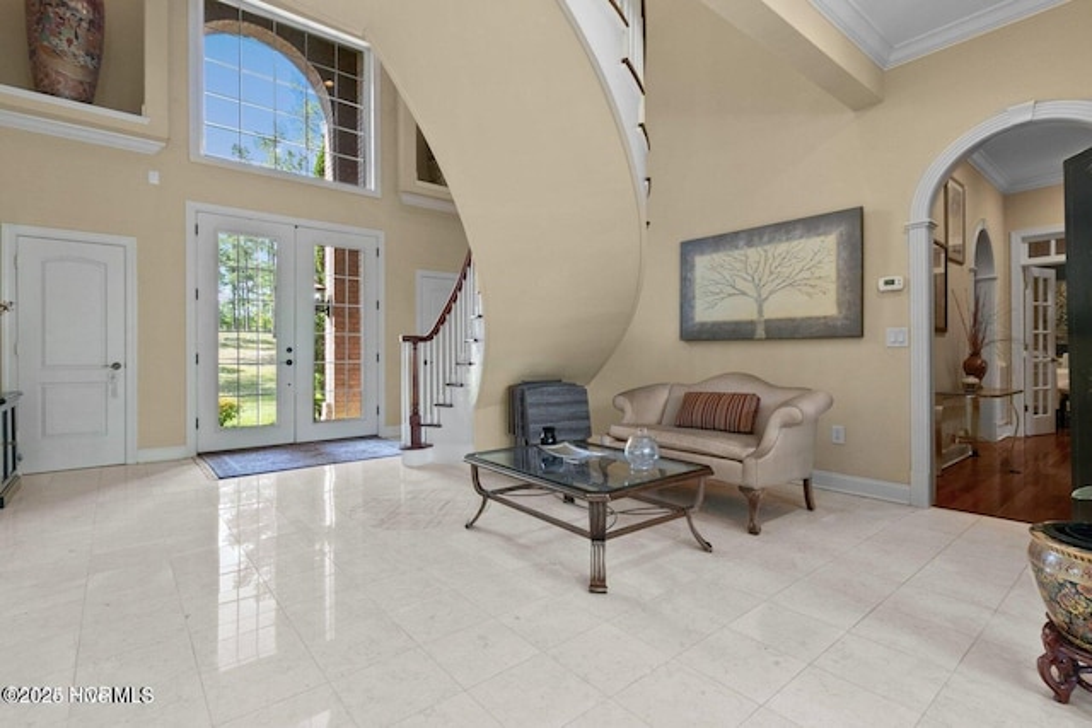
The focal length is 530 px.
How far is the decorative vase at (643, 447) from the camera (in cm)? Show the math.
Edges: (641, 428), (641, 472)
True span ≈ 23.4 cm
Span in the image = 472 − 428 = 44 px
Distance = focal length × true span / span in the image = 530 × 23.4 / 44 = 281.9 cm
